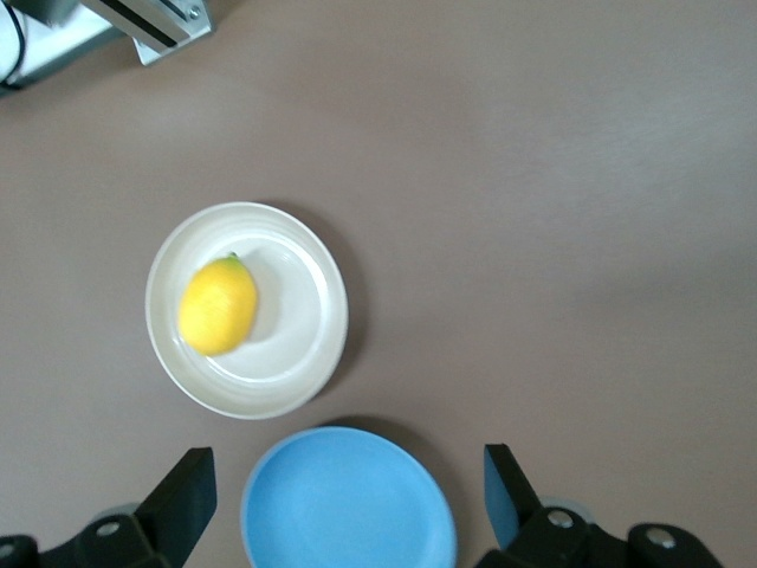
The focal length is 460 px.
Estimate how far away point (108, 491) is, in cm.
48.8
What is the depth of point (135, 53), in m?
0.443
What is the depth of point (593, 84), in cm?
36.7
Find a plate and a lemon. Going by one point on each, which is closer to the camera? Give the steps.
Plate: at (290, 354), depth ≈ 42.6 cm
Lemon: at (219, 301), depth ≈ 37.8 cm
Depths: 37.8 < 42.6
Answer: lemon
